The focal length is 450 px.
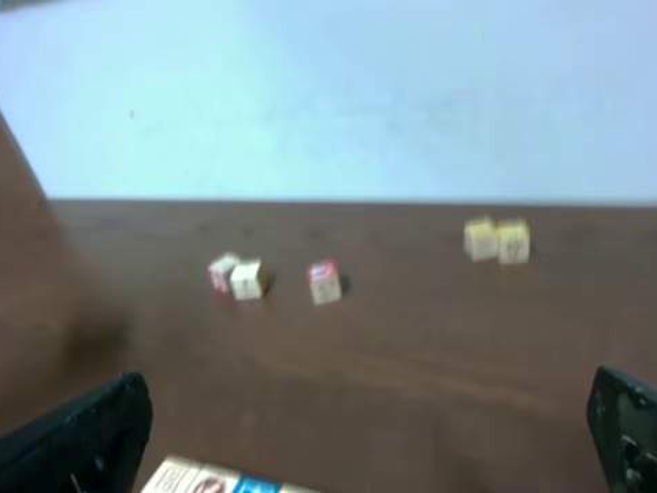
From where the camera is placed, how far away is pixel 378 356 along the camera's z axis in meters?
0.391

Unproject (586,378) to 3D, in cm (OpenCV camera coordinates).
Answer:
(19.7, 10.1, 32.4)

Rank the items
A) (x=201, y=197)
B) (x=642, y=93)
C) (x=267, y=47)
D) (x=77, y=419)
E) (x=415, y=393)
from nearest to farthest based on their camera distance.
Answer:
(x=77, y=419) → (x=415, y=393) → (x=642, y=93) → (x=267, y=47) → (x=201, y=197)

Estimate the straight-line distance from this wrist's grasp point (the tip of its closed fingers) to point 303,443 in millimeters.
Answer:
261

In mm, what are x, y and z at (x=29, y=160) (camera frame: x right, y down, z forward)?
(-631, -181, 979)

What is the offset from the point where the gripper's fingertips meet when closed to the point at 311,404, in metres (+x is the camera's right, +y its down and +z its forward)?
(-0.020, 0.093, 0.266)

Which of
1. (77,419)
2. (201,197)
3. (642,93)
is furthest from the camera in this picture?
(201,197)

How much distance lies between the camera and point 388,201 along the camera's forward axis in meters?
0.657

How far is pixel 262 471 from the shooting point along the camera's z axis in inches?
12.49

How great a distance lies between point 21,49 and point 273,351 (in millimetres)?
767

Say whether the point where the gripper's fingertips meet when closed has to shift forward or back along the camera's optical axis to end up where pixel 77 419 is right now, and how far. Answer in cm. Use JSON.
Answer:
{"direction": "back", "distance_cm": 1.9}

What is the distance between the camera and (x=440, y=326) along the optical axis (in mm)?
407

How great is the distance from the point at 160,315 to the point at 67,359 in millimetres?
98

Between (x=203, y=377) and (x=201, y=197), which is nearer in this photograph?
(x=203, y=377)

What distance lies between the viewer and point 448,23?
498mm

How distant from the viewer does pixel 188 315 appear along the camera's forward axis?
506mm

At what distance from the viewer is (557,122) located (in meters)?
0.500

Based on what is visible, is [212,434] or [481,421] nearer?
[481,421]

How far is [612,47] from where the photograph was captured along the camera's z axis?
1.449ft

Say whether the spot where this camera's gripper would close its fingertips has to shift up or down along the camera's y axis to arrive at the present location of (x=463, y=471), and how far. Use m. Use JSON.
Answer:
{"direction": "down", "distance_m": 0.113}

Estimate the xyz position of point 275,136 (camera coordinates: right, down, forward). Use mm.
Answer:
(-79, -167, 680)

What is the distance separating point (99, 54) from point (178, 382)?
59.6 cm

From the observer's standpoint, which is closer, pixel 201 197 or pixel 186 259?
pixel 186 259

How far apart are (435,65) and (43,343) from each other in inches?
21.80

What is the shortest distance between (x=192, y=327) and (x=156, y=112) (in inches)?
17.20

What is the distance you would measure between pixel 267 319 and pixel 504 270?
255 mm

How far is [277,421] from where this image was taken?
35.3 cm
